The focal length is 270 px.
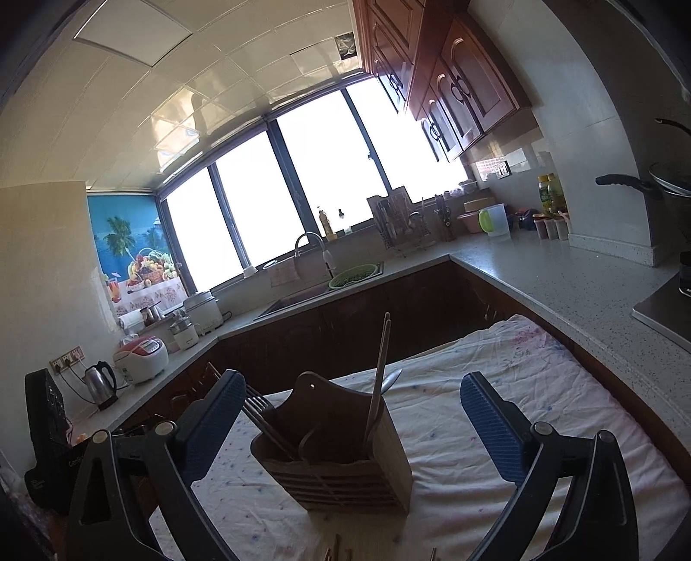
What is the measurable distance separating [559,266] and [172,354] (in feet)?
6.93

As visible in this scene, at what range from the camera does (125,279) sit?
4.913ft

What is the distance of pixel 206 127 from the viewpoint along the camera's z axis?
1.58m

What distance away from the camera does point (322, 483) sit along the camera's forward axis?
0.23m

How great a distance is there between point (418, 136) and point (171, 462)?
2139 millimetres

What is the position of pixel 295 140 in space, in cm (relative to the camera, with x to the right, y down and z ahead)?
(-45.1, -125.9, 185.4)

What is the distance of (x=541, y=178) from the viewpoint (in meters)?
0.85

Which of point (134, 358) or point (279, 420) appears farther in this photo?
point (134, 358)

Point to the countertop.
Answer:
(582, 285)

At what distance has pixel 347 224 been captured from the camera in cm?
193.4

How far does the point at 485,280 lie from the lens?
765 millimetres

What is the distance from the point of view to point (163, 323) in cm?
163.3

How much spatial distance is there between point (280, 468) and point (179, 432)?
0.23 meters

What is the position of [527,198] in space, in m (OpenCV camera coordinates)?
(0.930, -0.515, 1.109)

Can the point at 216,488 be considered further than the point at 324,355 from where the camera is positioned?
No

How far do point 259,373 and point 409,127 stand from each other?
2.03 m

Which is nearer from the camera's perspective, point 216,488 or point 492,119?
point 216,488

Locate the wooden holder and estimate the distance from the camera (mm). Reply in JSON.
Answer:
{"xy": [341, 452], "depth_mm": 260}

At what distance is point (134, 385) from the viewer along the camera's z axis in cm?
104.0
